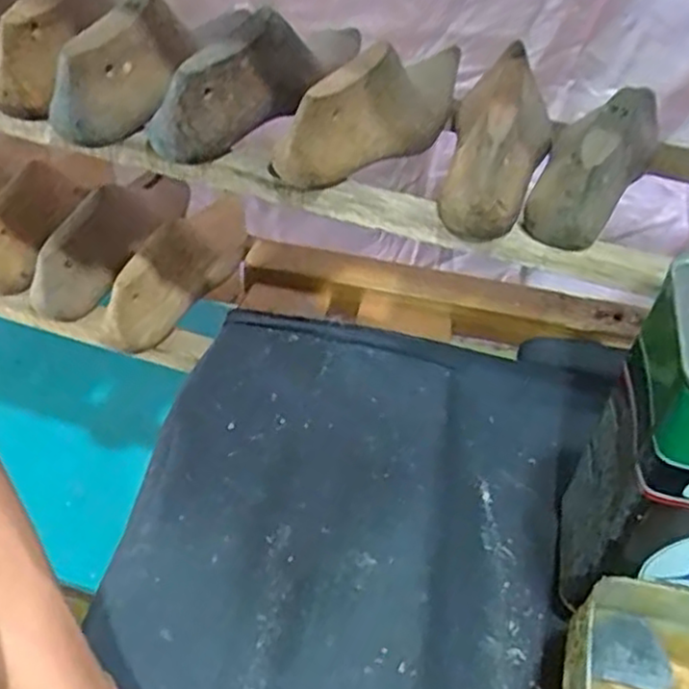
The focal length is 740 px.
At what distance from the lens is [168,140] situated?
504 millimetres

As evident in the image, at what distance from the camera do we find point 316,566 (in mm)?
513

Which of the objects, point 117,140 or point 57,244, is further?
point 57,244

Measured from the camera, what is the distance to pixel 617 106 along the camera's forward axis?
49.0 cm

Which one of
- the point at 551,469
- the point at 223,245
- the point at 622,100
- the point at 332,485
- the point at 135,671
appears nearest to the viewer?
the point at 135,671

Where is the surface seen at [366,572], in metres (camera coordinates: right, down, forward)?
(0.015, 0.158, 0.512)

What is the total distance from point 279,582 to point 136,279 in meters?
0.29

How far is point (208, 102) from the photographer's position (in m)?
0.50

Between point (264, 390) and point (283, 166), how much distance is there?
19.3cm

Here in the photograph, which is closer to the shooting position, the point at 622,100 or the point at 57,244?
the point at 622,100

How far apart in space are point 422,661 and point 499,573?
0.11 m

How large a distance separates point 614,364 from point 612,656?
0.932 feet

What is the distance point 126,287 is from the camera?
24.95 inches

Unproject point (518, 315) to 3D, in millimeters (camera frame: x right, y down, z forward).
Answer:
(164, -28, 695)

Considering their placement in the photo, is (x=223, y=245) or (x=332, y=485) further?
(x=223, y=245)

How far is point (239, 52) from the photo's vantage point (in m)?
0.51

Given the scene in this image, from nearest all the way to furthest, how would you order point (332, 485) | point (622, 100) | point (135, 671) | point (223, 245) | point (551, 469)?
1. point (135, 671)
2. point (622, 100)
3. point (332, 485)
4. point (551, 469)
5. point (223, 245)

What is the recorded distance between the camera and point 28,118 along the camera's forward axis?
1.719 ft

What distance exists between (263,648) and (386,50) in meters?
0.40

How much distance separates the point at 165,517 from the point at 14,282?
297 mm

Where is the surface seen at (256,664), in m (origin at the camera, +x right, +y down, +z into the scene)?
(-0.056, 0.203, 0.467)

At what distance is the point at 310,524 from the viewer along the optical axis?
1.759 ft

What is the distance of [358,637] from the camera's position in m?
0.48
